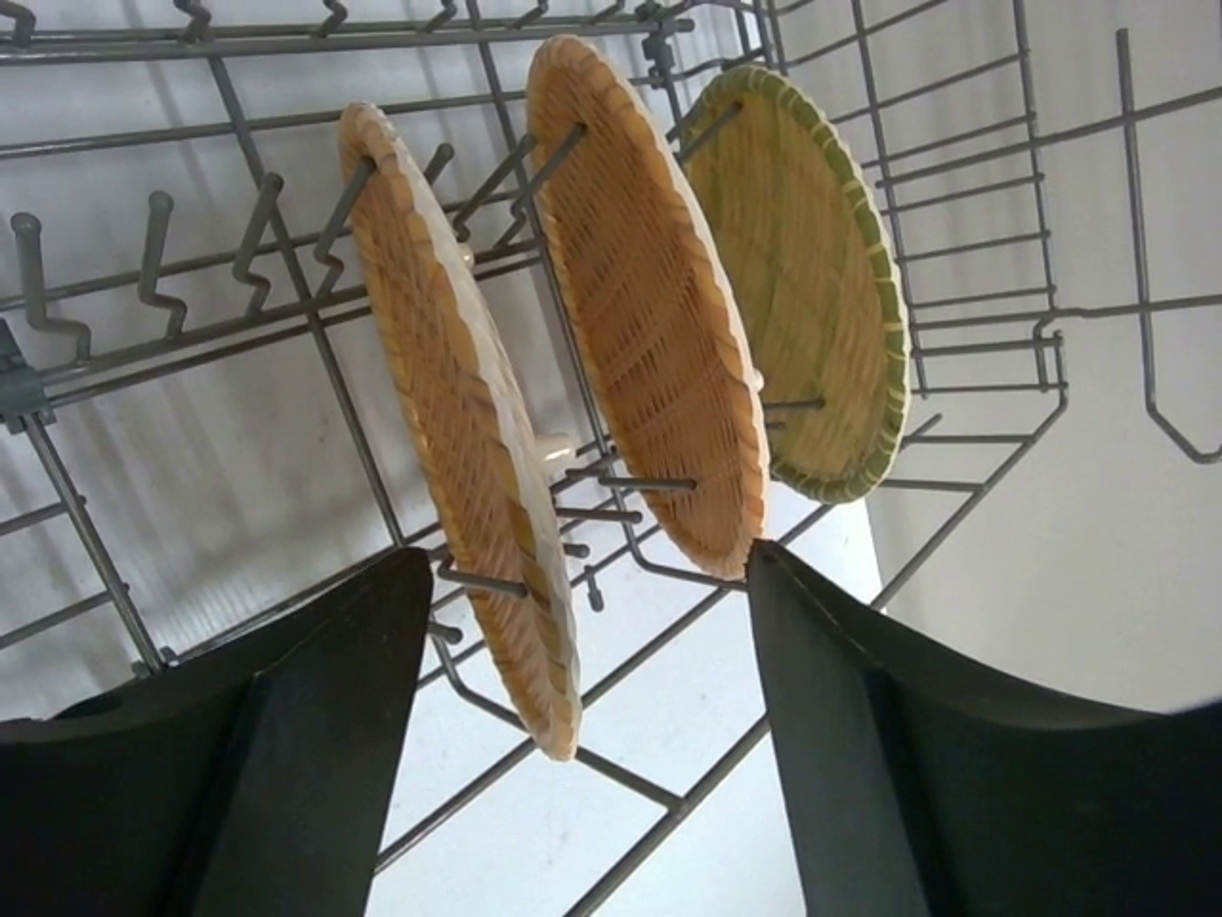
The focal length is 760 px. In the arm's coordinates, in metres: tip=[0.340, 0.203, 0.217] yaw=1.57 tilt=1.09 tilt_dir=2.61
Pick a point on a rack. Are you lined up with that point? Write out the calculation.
Rack: pixel (58, 367)
Spot straight below the gripper: (258, 519)
Error right in the picture ≈ -0.066 m
Error up in the picture ≈ 0.050 m
Picture right, in the arm's axes = (cos(yaw), sin(yaw)) = (cos(1.57), sin(1.57)) = (0.001, 1.000)
Picture up, in the arm's axes = (-sin(yaw), cos(yaw)) = (-1.000, 0.001)
Move = error right × picture right + error up × picture up = -0.066 × (0.001, 1.000) + 0.050 × (-1.000, 0.001) = (-0.050, -0.066) m
New position = tip + move = (0.340, 0.203) + (-0.050, -0.066) = (0.290, 0.137) m
Distance to move = √((-0.050)² + (-0.066)²) = 0.083 m
Lined up (within 0.02 m)? 0.083 ≥ 0.02, so no
